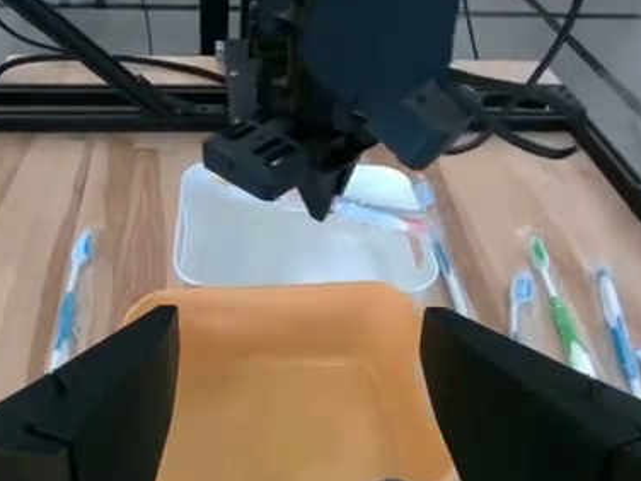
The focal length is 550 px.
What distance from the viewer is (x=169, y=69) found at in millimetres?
715

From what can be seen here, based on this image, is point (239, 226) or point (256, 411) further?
point (239, 226)

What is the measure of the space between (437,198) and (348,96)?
37.7 centimetres

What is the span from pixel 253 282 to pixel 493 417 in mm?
409

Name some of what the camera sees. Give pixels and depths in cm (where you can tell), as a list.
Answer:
- toothbrush (387, 208)
- white tray (213, 249): 49.9 cm

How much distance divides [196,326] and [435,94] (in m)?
0.231

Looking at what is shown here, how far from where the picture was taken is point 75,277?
1.506 feet

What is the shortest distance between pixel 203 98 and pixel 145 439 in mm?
623

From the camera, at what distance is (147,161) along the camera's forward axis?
584mm

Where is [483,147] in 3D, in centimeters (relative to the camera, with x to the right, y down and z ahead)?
(18.9, -11.0, 68.4)

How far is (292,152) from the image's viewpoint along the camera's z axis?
0.298 metres

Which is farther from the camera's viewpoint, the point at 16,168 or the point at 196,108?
the point at 196,108

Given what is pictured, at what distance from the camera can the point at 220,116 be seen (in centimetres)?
63.4

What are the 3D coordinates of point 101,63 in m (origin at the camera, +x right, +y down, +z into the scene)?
(-0.234, -0.189, 0.565)

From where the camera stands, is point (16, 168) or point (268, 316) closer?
point (268, 316)

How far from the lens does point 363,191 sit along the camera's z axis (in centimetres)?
50.8

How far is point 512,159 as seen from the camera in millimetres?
674

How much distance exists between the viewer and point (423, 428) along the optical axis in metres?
0.368
